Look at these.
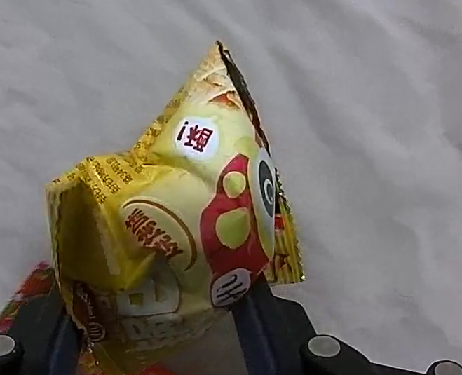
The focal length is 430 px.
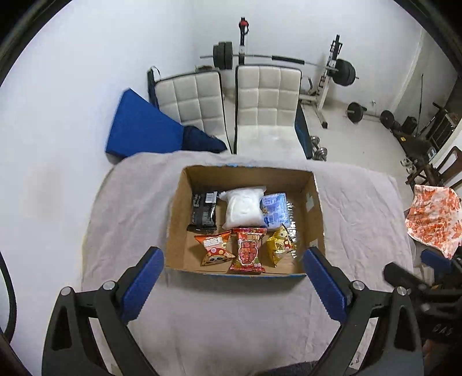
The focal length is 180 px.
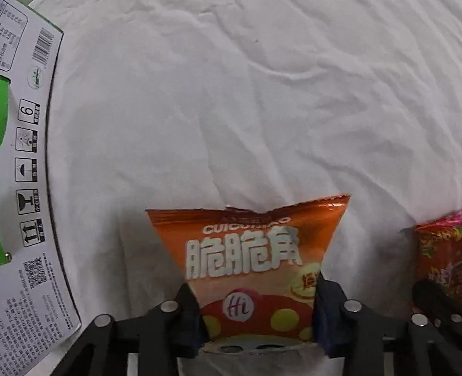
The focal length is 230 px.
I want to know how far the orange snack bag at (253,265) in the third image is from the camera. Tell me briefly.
I'd say 7.5 cm.
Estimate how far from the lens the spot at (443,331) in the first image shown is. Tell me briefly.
Depth: 17.7 cm.
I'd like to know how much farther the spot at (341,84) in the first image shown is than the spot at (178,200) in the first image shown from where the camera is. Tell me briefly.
Depth difference is 8.3 cm.
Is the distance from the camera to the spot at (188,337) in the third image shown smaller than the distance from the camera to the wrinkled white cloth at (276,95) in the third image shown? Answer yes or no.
Yes.
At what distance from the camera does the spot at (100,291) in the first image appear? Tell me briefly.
Somewhere near 8.8 cm.
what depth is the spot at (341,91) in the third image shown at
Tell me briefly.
It's roughly 8.7 cm from the lens.
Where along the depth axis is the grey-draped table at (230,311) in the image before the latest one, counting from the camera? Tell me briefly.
Around 36.0 cm.
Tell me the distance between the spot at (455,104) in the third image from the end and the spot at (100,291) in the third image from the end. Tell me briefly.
Looks like 16.5 cm.
